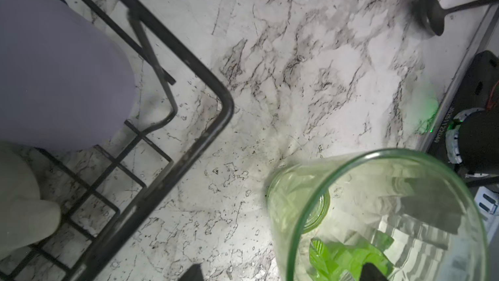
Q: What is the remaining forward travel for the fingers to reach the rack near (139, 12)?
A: To be level with the rack near (139, 12), the gripper must still advance 35 mm.
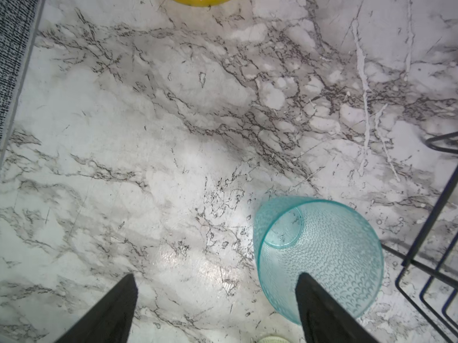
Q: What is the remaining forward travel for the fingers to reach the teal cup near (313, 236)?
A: To be level with the teal cup near (313, 236), the gripper must still advance 100 mm.
